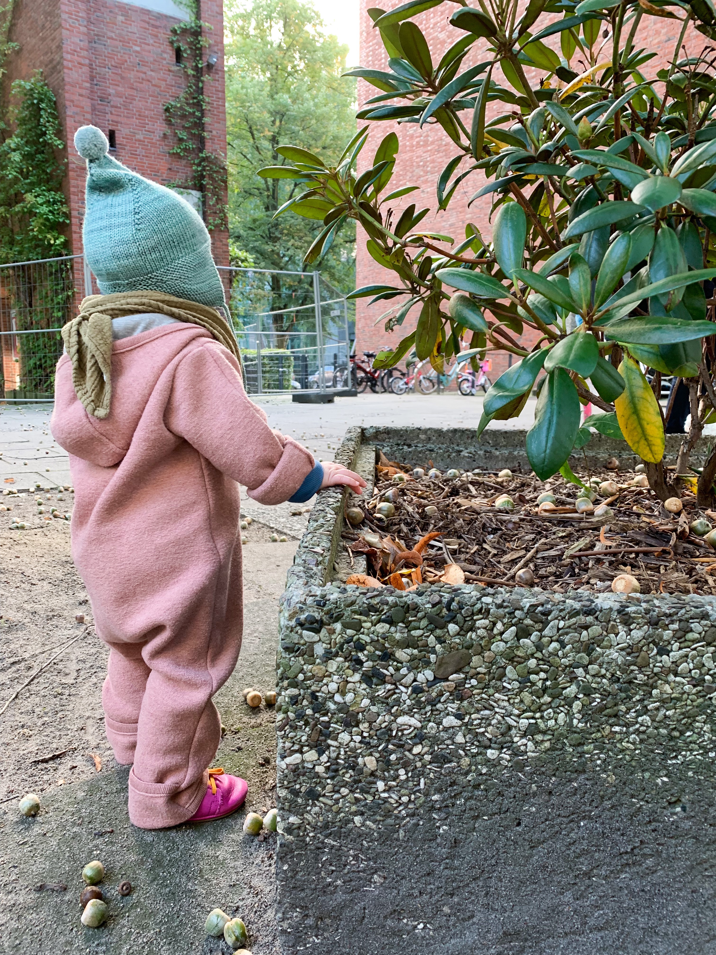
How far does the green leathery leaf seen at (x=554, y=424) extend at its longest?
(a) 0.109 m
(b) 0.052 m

a

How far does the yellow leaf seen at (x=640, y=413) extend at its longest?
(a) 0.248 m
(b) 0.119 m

b

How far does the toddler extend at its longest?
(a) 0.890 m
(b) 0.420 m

a

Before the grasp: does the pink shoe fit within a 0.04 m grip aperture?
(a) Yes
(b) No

b

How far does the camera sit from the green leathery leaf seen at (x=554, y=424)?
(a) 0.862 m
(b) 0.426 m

a

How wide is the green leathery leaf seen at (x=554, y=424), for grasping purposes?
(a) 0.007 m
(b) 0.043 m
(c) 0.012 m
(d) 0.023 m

b

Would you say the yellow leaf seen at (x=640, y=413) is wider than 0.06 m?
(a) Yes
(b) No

b

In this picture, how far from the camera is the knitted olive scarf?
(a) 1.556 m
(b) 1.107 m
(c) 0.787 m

b

